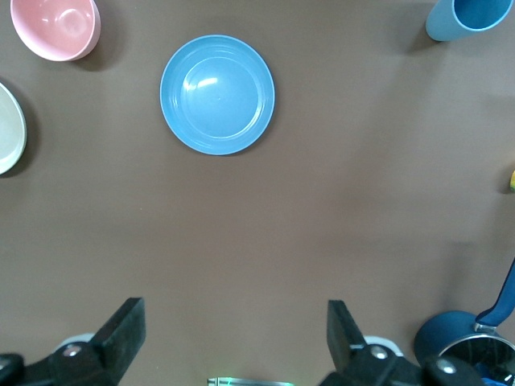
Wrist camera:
- the blue plate breadth: 8 inches
